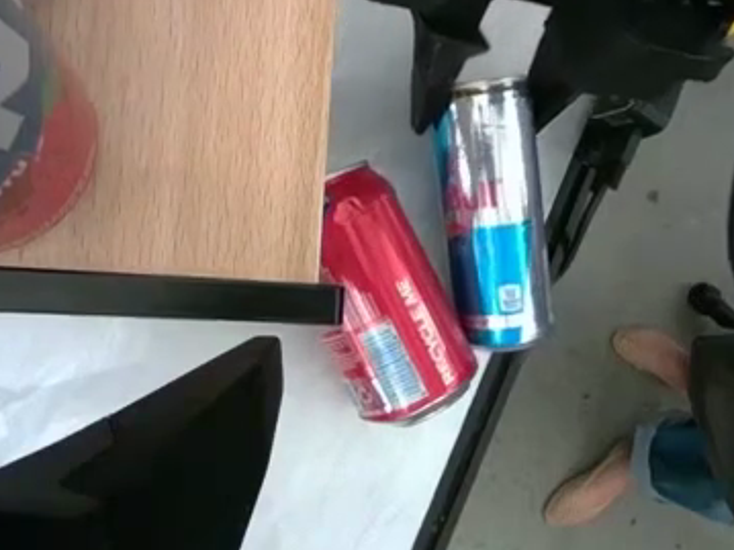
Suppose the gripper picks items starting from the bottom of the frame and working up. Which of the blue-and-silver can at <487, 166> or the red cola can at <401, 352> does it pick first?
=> the red cola can
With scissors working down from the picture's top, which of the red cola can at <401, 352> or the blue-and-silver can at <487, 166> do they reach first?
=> the blue-and-silver can
